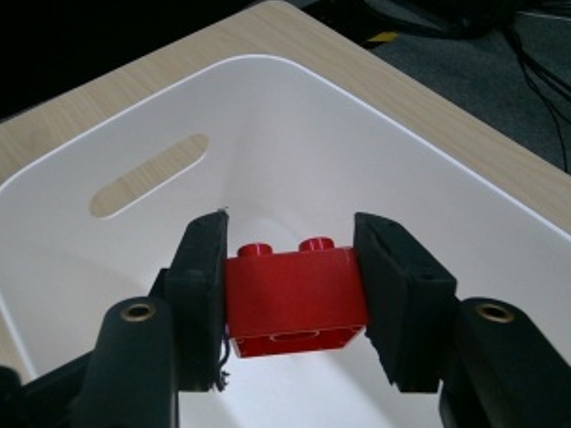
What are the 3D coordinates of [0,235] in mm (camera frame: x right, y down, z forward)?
(-126, 10, 170)

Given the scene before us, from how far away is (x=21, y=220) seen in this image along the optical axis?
0.18 meters

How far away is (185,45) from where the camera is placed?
48.0cm

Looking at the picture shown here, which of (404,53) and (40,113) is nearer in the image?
(40,113)

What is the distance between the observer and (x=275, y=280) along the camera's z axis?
0.303 feet

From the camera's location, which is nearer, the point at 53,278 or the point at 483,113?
the point at 53,278

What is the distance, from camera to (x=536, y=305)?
0.639 ft

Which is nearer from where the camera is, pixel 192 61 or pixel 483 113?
pixel 192 61

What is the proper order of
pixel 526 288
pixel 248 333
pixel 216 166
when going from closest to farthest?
1. pixel 248 333
2. pixel 526 288
3. pixel 216 166

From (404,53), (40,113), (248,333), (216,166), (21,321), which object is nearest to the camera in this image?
(248,333)

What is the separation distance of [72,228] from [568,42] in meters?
1.88

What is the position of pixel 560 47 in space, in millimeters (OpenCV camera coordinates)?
(987, -599, 1545)

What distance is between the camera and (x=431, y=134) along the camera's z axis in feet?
1.33

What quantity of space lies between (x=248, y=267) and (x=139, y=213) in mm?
179

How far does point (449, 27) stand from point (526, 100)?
1.368ft

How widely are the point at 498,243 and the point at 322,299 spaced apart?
0.13m

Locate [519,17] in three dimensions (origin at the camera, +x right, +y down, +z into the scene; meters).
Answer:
(0.900, -0.759, 1.647)

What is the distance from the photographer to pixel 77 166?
0.20 m

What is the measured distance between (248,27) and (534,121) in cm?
117.2

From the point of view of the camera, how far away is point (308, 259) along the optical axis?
9.5 cm

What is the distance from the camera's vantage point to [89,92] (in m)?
0.43

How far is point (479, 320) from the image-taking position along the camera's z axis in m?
0.07

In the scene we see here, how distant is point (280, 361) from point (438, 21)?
65.16 inches
